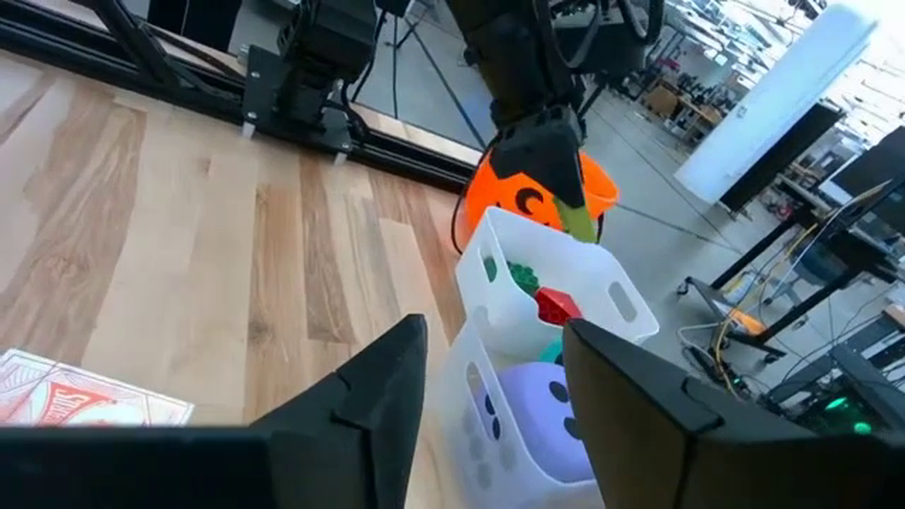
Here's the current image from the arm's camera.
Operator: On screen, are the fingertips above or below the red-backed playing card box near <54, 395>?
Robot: Above
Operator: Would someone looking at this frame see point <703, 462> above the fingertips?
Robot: No
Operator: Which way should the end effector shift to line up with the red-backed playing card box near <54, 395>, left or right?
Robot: Left
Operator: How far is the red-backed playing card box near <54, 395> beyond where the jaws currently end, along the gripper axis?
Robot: 3.6 in
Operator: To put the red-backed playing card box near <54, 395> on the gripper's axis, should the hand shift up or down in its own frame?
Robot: Down
